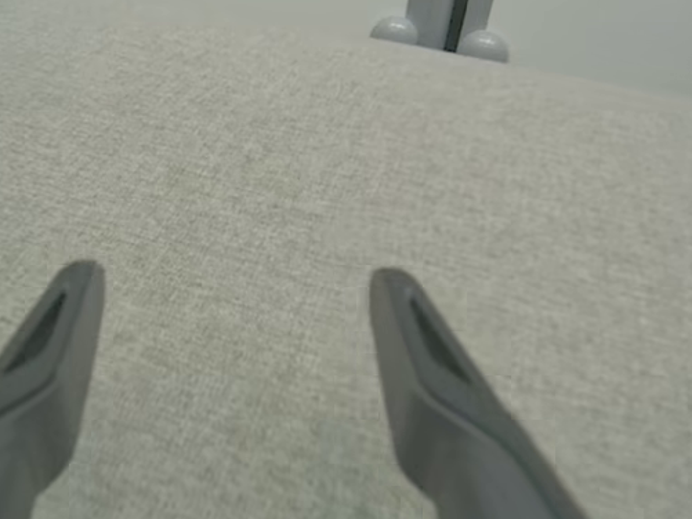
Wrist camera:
Is the surface at (508, 102) set back farther from the camera than the surface at (486, 319)?
Yes
how far is the surface at (314, 173) from the surface at (341, 323) in real life
A rough figure will do. Spell it out.
Two inches
Could you tell me how far apart the surface at (15, 376) and the surface at (486, 319) really are? A rough figure will do. Spell it out.
Four inches
